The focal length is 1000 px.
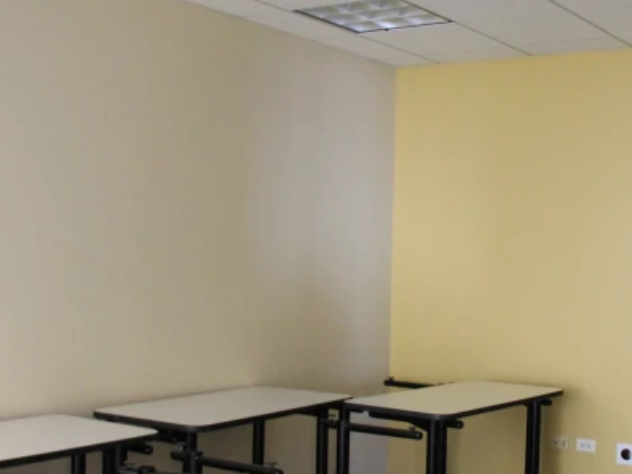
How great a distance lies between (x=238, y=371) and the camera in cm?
514

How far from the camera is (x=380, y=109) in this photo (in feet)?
20.2

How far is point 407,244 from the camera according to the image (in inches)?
246

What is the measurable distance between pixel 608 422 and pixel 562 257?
3.14 ft

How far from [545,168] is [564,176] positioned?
0.42 feet

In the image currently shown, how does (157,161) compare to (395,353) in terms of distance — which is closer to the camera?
(157,161)

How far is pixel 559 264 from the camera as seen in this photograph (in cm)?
564

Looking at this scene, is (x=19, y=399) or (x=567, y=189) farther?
(x=567, y=189)

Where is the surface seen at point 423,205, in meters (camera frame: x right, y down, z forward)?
(0.67, -0.20, 6.17)

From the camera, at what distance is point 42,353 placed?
13.8 ft

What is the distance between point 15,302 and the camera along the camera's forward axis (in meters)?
4.09

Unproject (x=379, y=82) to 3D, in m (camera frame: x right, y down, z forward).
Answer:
(0.39, -0.95, 6.12)

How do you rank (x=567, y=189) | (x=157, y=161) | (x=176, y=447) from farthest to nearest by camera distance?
1. (x=567, y=189)
2. (x=157, y=161)
3. (x=176, y=447)

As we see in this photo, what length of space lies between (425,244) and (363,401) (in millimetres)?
1656

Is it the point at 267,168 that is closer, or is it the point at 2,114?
the point at 2,114

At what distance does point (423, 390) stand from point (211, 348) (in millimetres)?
1164

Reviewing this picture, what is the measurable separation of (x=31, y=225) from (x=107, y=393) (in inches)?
32.9

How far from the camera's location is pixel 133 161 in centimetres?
458

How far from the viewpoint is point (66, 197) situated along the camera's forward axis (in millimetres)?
4291

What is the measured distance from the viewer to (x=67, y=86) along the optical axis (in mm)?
4294

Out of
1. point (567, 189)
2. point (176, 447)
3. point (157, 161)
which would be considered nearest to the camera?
point (176, 447)

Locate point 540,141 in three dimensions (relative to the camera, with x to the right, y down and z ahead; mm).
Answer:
(1301, -555, 5730)

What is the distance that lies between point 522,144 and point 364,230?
1072 mm
